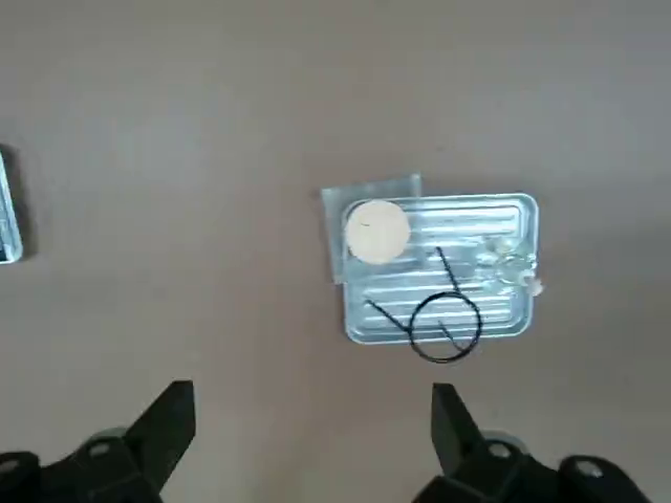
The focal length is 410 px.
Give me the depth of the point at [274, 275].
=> 21in.
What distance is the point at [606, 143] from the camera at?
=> 21in.
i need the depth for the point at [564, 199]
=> 21in.
